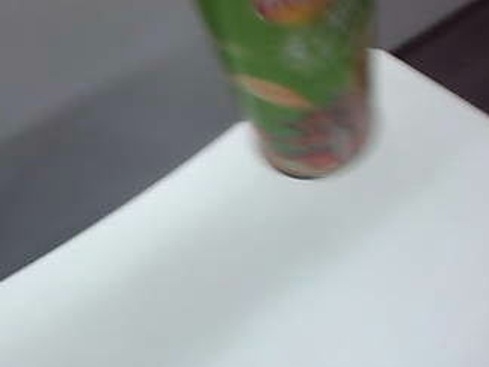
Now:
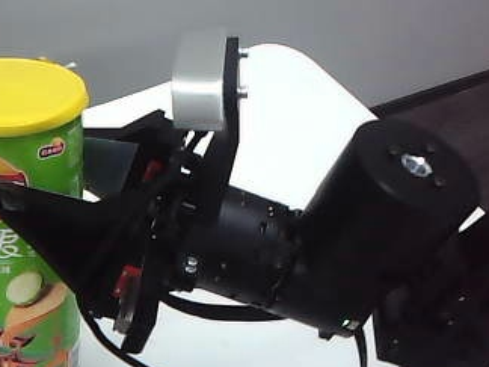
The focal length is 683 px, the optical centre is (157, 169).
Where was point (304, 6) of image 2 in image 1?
out of view
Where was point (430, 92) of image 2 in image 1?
[463, 10]
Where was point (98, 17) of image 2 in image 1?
[131, 35]
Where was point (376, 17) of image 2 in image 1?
out of view
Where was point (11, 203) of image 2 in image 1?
moved
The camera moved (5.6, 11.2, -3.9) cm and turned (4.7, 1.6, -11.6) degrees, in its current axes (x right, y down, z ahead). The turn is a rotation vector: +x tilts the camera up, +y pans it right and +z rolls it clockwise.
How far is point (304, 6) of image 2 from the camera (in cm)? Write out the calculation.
Same point in image 1: out of view, so can't triangulate
Depth ≈ 133.4 cm
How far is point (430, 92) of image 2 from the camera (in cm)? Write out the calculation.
Same point in image 1: (463, 10)
Lens distortion: small
Without the rotation = (463, 10) rotated by (-4.7, -1.6, 11.6) degrees = (456, 130)
Parallax in y = 130 - 92 = 38 px
Pixels from centre = 130 - 169 = -39 px
Depth = (focal length · move down - pixels from centre · move ahead) / parallax = (683 · 11.2 - (-39) · (-3.9)) / 38 = (7649.6 - 152.1) / 38 = 7497.5 / 38 = 197.3 cm
